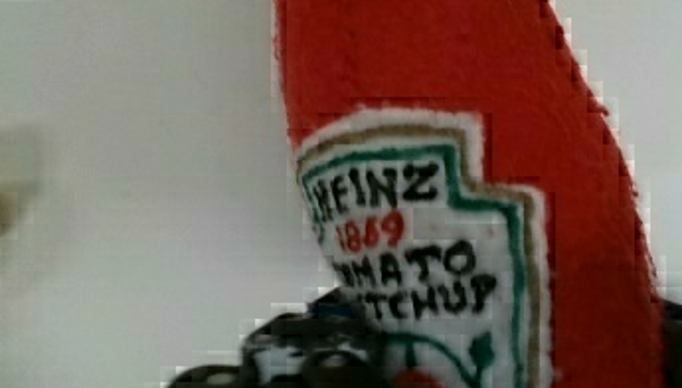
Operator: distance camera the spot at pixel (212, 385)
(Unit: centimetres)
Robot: I'd estimate 10.1 centimetres.
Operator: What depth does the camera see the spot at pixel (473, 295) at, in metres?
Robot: About 0.125 metres from the camera.
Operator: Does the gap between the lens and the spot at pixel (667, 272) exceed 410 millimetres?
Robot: No
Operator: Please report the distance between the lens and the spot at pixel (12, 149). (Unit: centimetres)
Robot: Looks like 24.8 centimetres.
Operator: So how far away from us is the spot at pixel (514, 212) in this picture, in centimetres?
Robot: It's 12.2 centimetres away.
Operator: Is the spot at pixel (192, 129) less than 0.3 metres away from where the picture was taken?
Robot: Yes
